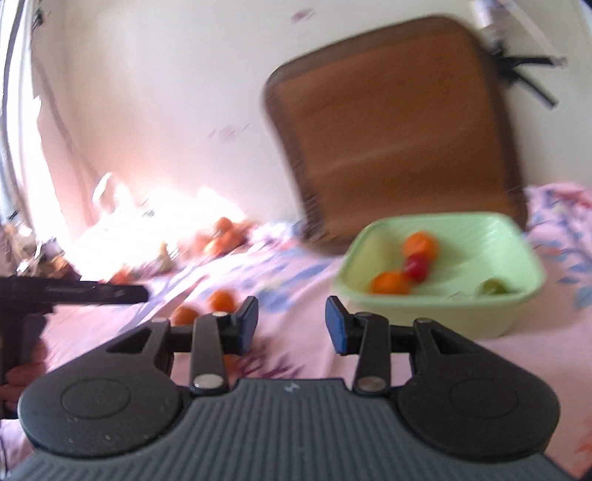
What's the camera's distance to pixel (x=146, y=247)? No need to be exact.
503 millimetres.
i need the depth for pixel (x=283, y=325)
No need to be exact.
266 millimetres.
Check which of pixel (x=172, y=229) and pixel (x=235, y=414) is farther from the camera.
Pixel (x=172, y=229).
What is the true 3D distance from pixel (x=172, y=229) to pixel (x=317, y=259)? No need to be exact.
283 millimetres.
